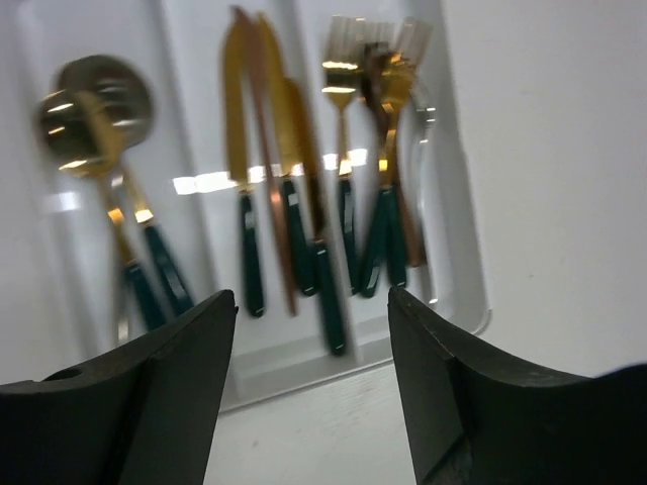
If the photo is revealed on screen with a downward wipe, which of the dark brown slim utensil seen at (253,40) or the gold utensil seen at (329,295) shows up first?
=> The dark brown slim utensil.
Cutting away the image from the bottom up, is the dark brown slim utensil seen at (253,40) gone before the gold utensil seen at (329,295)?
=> No.
